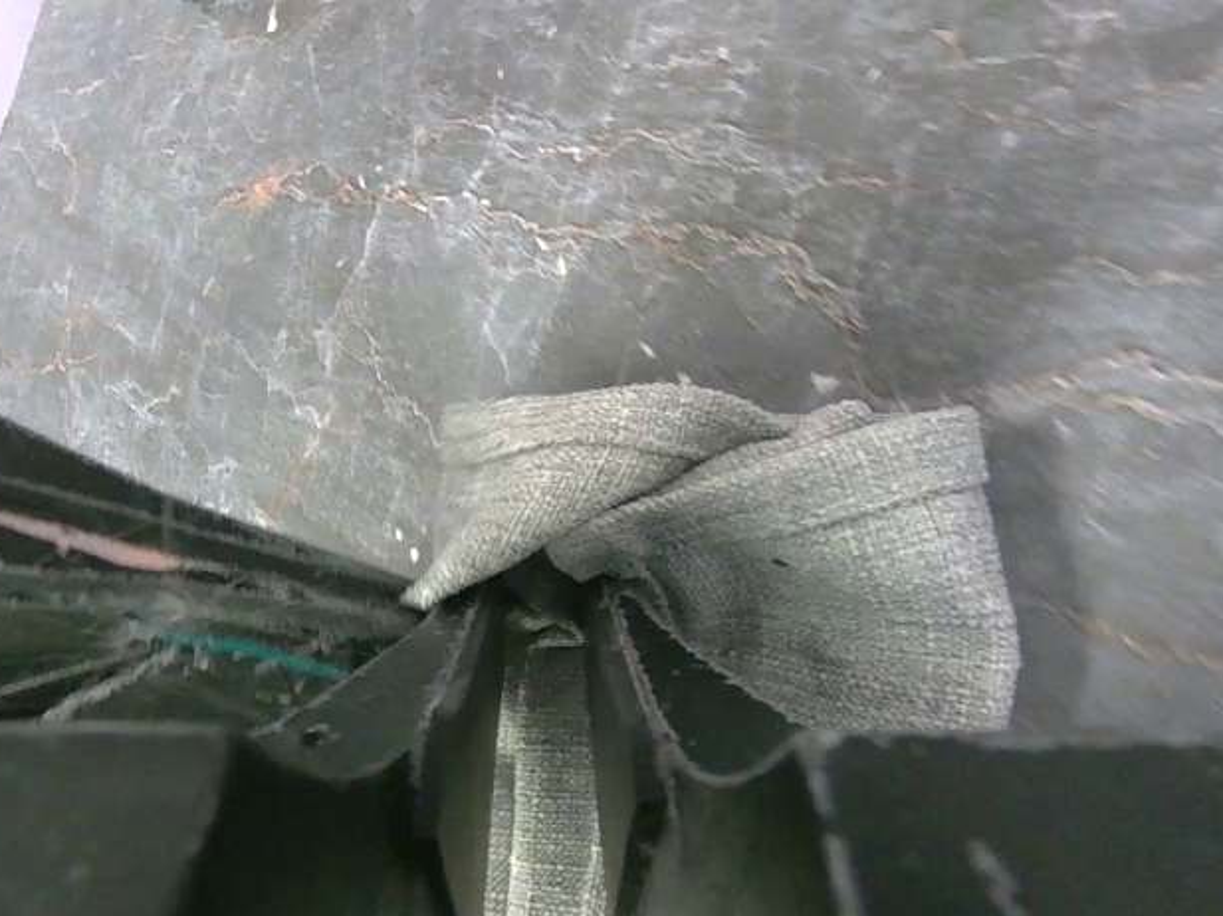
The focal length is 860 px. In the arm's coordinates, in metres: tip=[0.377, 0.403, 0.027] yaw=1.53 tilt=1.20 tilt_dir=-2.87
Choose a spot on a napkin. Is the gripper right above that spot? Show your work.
Napkin: pixel (787, 536)
Spot straight below the gripper: (599, 581)
Gap right in the picture ≈ 0.044 m
Gap up in the picture ≈ 0.003 m
Picture right, in the arm's axes = (cos(yaw), sin(yaw)) = (cos(1.53), sin(1.53)) = (0.041, 0.999)
Picture up, in the arm's axes = (-sin(yaw), cos(yaw)) = (-0.999, 0.041)
Move = gap right × picture right + gap up × picture up = 0.044 × (0.041, 0.999) + 0.003 × (-0.999, 0.041) = (-0.001, 0.044) m
Target = tip + move = (0.377, 0.403) + (-0.001, 0.044) = (0.376, 0.447) m
Length of the move = √((-0.001)² + 0.044²) = 0.044 m
Lined up (within 0.02 m)? 0.044 ≥ 0.02, so no
